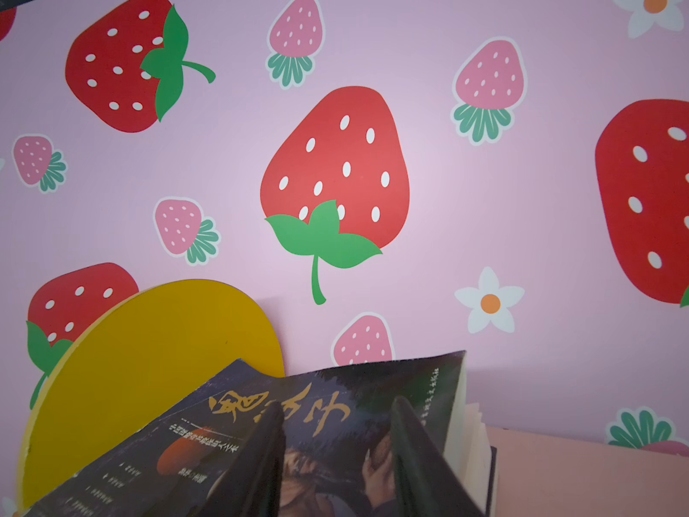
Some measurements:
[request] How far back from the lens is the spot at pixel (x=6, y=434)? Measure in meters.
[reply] 0.398 meters
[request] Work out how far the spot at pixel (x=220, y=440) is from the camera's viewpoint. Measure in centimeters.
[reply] 16.8 centimeters
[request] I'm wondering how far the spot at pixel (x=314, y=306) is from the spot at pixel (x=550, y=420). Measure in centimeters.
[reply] 26.1 centimeters
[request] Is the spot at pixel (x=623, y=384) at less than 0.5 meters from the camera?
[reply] yep
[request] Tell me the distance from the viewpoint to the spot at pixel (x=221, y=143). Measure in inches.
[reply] 13.7 inches
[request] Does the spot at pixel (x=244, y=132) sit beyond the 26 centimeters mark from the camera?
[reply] yep
